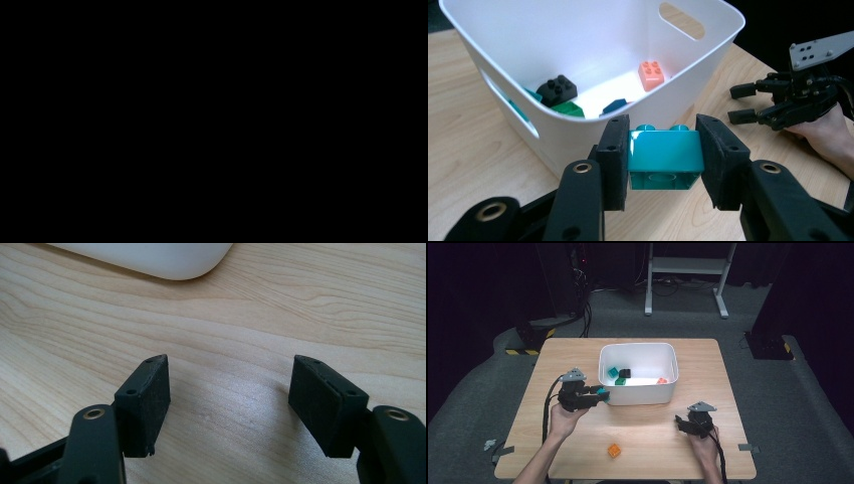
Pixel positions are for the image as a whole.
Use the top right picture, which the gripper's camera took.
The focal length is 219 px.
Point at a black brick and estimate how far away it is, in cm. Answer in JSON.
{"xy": [558, 89], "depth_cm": 28.4}
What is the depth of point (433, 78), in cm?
28.9
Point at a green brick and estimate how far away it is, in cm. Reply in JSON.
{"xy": [568, 108], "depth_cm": 27.9}
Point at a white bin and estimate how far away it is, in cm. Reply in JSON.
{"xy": [579, 39], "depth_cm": 30.7}
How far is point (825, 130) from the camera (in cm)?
30.7
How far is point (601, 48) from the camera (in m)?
0.350
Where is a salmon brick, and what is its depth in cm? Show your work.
Pixel: (652, 74)
Edges: (640, 78), (661, 70)
Apparent size = sqrt((661 - 640)^2 + (78 - 70)^2) = 22 px
Real size: about 3.7 cm
Distance = focal length * real size / apparent size = 219 * 3.7 / 22 = 36.8 cm
